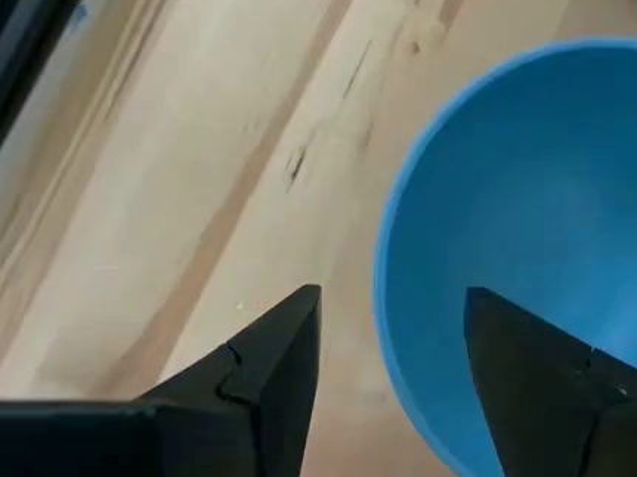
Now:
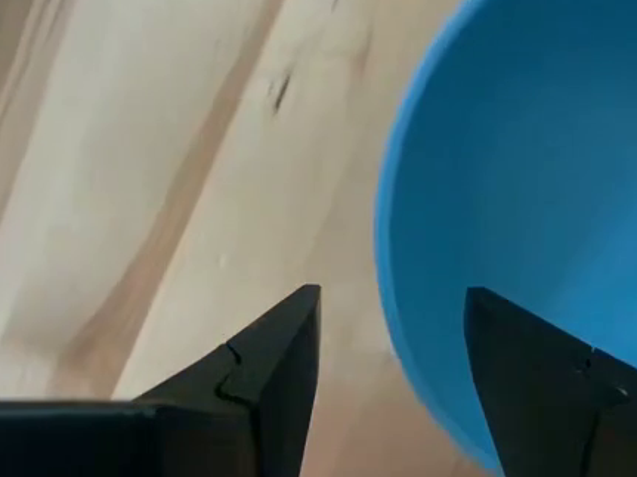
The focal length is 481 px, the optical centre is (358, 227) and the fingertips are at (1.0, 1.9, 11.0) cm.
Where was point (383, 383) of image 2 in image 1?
[380, 418]
